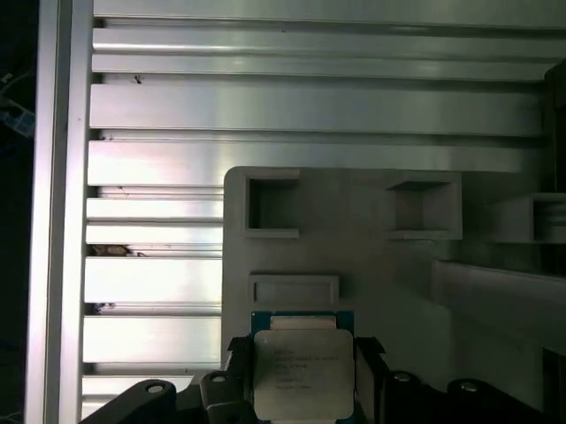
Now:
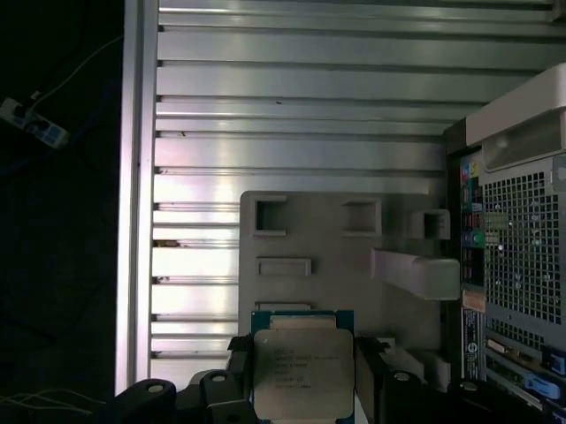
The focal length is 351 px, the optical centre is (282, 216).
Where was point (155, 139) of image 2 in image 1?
[91, 85]
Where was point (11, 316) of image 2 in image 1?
out of view
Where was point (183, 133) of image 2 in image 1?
[137, 78]
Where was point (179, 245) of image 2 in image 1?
[128, 252]
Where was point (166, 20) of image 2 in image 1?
out of view
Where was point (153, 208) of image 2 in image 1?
[87, 195]
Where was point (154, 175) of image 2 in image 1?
[89, 141]
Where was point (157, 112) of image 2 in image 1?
[95, 44]
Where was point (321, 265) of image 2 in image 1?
[354, 285]
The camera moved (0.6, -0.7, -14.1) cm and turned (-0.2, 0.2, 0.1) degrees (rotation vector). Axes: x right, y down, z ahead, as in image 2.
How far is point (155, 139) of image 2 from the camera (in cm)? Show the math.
In image 1: (91, 85)
Lens distortion: small
With the camera's turn undone = (91, 85) rotated by (0.2, -0.2, -0.1) degrees = (89, 84)
Disparity in x = 89 − 155 = -66 px
Pixels from centre = 89 − 282 = -193 px
Depth = (focal length × move right − pixels from centre × move ahead) ÷ disparity = (351 × 0.6 − (-193) × (-14.1)) ÷ (-66) = (210.6 − 2721.3) ÷ (-66) = -2510.7 ÷ (-66) = 38.0 cm
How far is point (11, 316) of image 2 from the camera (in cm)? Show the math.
In image 1: out of view, so can't triangulate
Depth by eye ≈ 115.6 cm
